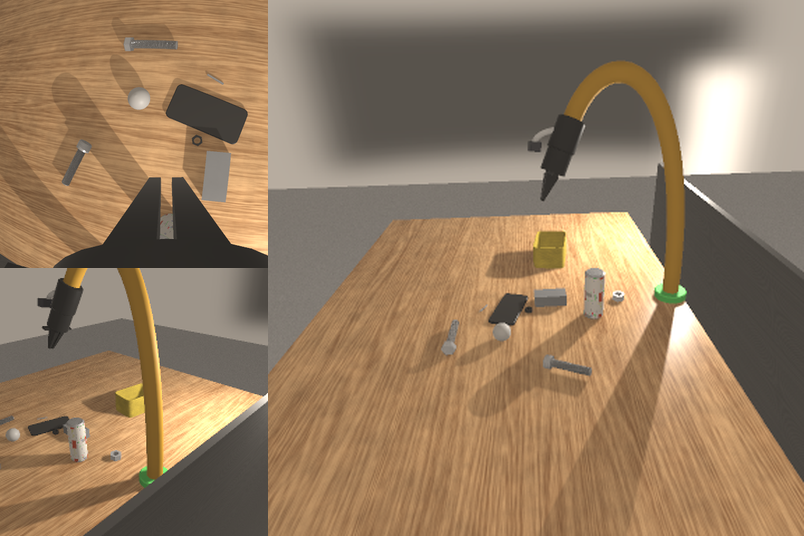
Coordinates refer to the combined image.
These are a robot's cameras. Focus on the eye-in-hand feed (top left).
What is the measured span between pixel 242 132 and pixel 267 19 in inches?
10.96

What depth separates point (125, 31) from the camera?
1.633 ft

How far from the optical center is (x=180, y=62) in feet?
1.465

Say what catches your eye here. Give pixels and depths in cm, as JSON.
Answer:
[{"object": "bolt", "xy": [76, 161], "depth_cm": 47.5}, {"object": "nut", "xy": [193, 140], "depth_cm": 41.2}, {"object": "ball", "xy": [138, 98], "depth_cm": 42.0}, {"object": "block", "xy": [216, 176], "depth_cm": 37.0}, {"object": "phone", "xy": [207, 114], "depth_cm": 41.0}]

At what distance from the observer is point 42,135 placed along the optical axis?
54.3cm

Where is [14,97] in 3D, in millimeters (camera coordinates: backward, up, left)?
(-597, 107, 364)

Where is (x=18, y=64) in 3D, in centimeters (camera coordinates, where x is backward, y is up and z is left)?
(-61.0, 21.2, 36.8)

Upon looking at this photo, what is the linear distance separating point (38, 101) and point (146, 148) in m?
0.328

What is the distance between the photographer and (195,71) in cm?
43.4

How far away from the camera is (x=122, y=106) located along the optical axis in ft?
1.566

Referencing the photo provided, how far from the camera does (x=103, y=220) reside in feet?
1.530

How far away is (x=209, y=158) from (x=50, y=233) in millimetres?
439

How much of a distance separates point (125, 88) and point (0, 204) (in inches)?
20.41

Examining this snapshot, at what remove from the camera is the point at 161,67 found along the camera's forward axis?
1.503 feet

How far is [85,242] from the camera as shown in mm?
476
